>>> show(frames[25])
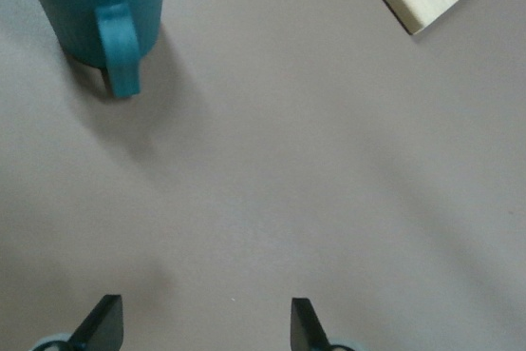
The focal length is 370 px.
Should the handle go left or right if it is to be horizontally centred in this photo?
Right.
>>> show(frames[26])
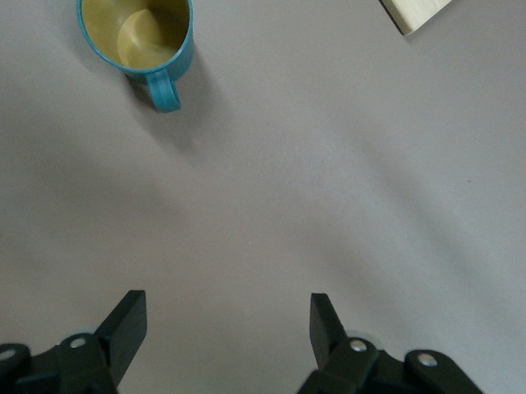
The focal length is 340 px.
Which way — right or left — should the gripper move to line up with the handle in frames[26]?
Left.
